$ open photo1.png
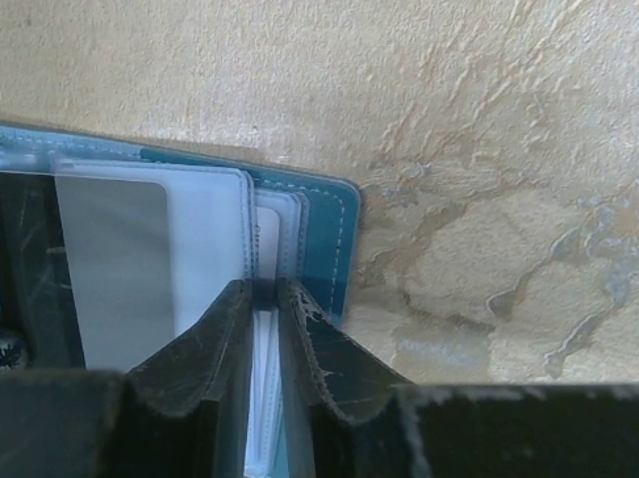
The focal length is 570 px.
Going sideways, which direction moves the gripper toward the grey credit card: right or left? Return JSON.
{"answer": "left"}

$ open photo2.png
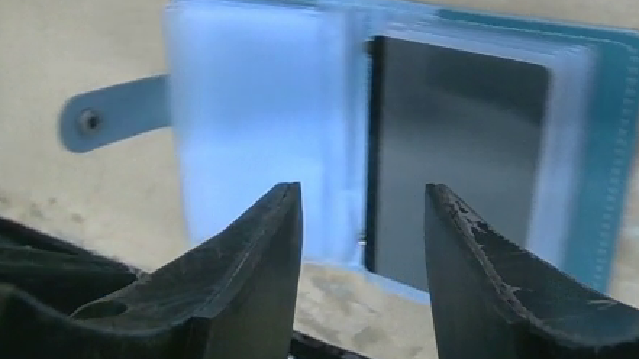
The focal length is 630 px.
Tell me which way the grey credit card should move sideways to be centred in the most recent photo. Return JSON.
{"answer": "left"}

